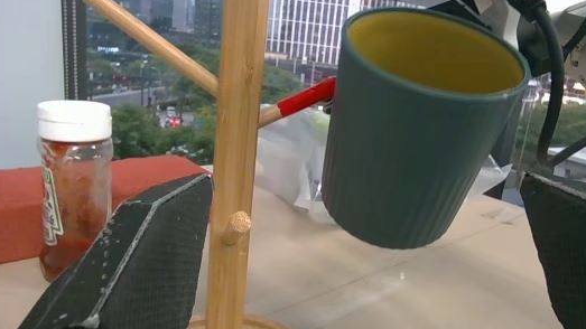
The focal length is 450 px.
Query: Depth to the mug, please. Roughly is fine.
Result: 178 millimetres, roughly.
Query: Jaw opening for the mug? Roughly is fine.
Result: 73 millimetres
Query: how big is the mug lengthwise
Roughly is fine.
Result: About 113 millimetres.
